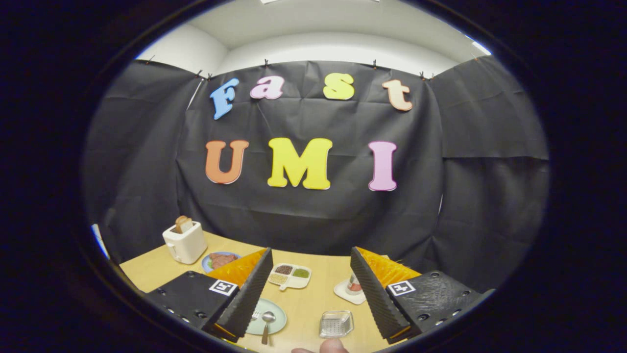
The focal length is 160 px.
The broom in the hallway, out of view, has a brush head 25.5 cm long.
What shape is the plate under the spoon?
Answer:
Round
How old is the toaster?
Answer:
I can't tell the toaster's age from the photo.
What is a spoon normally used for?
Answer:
It is normally used for scooping, stirring or eating food.
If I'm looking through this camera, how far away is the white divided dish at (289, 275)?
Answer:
18.9 inches
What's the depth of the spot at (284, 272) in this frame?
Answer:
19.6 inches
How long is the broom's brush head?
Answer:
The broom's brush head is 25.5 cm long.
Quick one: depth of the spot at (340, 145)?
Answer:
33.1 inches
